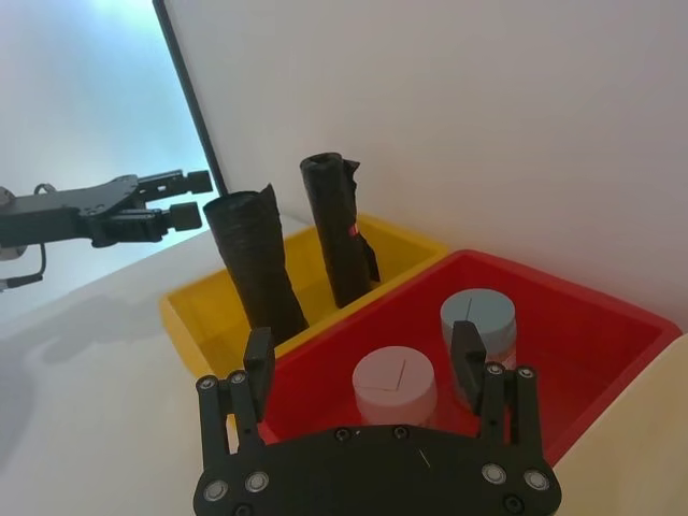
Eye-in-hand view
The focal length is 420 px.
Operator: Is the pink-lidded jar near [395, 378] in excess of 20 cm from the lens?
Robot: Yes.
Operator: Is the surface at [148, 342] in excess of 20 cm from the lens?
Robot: Yes.
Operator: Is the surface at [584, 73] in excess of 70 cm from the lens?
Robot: No.
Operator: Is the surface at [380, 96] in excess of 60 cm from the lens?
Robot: No.
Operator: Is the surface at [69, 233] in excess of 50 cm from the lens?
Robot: No.
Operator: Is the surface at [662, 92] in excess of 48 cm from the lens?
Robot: No.
